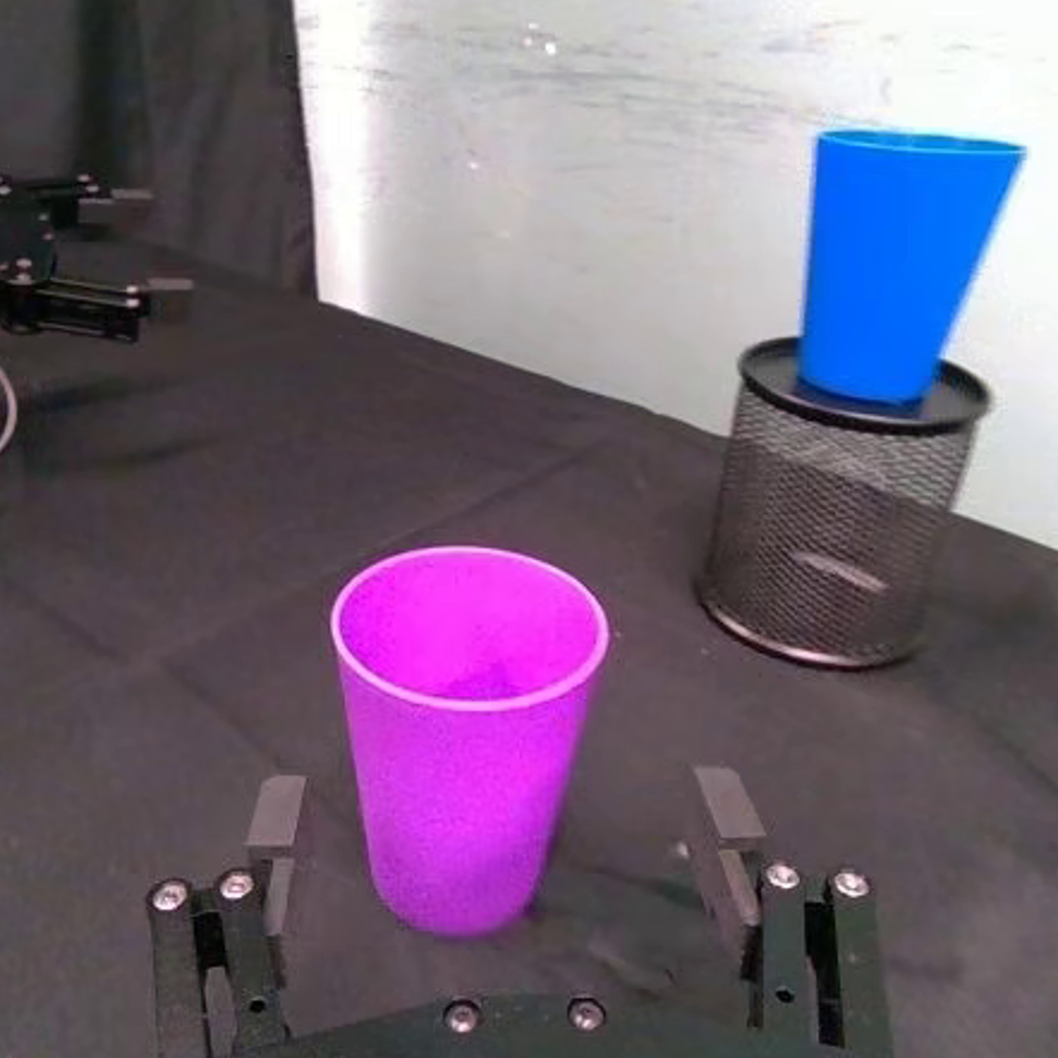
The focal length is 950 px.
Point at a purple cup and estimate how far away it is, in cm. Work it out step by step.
Pixel: (472, 647)
Edge pixels: (456, 547), (516, 918)
Apparent size = √((516 - 456)² + (918 - 547)²) = 376 px
True size ≈ 9.4 cm
Distance = focal length · true size / apparent size = 950 · 9.4 / 376 = 23.8 cm
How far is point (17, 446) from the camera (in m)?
0.48
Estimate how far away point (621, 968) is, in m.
0.23
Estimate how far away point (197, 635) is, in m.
0.35
